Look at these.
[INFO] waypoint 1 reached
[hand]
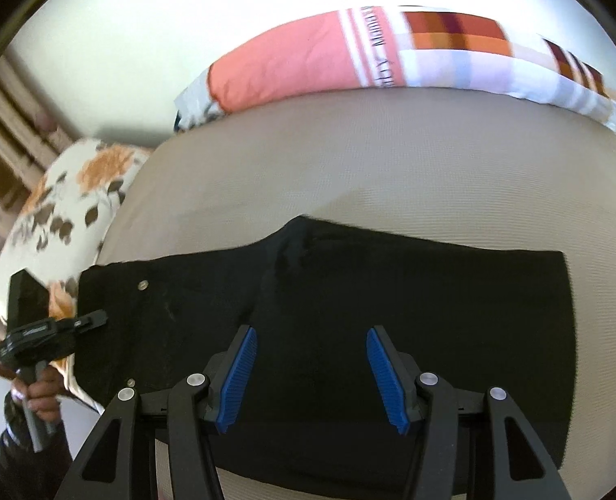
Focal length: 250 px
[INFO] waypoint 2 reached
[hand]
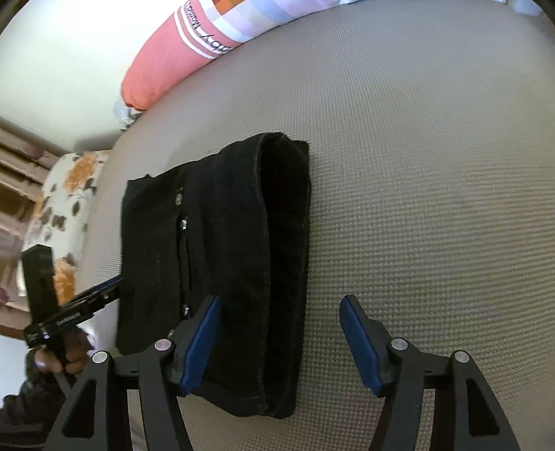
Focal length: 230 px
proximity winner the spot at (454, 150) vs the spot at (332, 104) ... spot at (454, 150)
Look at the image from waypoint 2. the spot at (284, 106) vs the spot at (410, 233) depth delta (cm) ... 9.2
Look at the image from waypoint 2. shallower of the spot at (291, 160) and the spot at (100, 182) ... spot at (291, 160)
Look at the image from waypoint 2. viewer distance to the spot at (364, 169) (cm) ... 14.9
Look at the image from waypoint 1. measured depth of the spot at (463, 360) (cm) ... 15.0
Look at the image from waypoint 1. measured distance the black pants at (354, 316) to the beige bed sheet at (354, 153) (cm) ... 19.9
